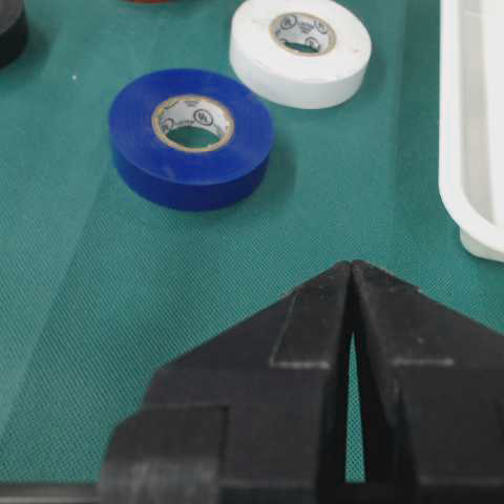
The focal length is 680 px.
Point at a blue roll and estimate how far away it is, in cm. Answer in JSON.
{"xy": [208, 177], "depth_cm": 28.8}
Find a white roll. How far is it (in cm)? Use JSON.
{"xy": [299, 53], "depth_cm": 34.5}
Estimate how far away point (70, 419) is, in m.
0.237
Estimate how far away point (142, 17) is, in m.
0.367
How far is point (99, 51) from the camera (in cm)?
34.7
